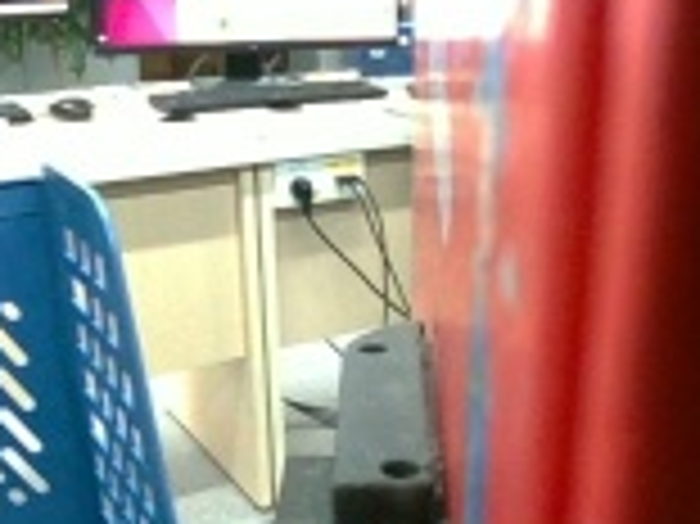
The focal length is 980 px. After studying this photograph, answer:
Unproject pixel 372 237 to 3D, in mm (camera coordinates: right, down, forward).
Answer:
(45, -43, 1831)

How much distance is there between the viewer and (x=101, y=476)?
395 millimetres

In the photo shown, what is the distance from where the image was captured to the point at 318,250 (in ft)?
5.929

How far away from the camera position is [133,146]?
1.592 metres

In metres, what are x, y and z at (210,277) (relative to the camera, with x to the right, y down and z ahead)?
(-0.238, 0.030, 1.712)

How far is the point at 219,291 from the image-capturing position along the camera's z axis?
1729mm

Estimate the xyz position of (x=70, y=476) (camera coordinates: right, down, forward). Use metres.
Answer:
(-0.116, 0.090, 0.410)

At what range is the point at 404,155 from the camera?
179.3cm

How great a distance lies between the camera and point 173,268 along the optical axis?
1.673 meters

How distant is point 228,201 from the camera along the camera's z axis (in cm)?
168.7

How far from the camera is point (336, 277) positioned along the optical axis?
1.842m

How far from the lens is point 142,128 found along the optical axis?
167.8 cm
